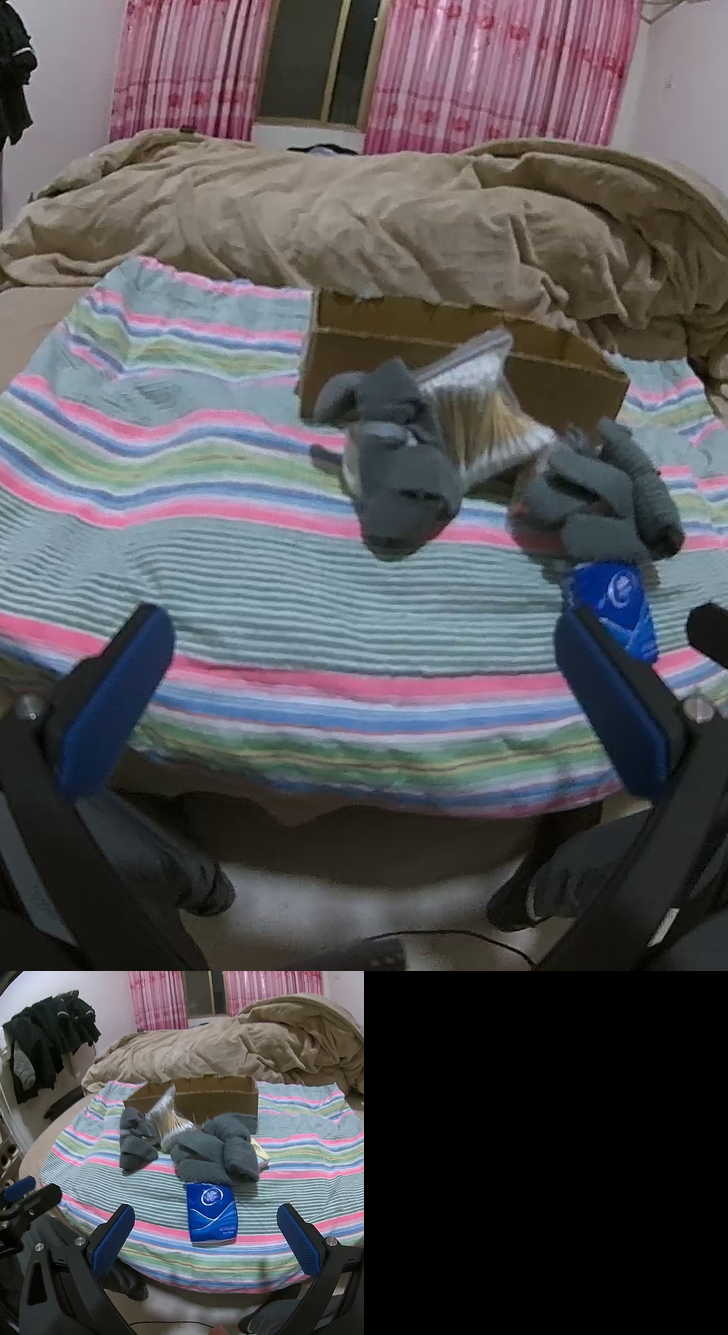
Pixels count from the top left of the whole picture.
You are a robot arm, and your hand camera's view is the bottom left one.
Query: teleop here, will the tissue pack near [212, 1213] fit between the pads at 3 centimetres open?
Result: no
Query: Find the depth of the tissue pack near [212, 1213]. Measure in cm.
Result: 19.2 centimetres
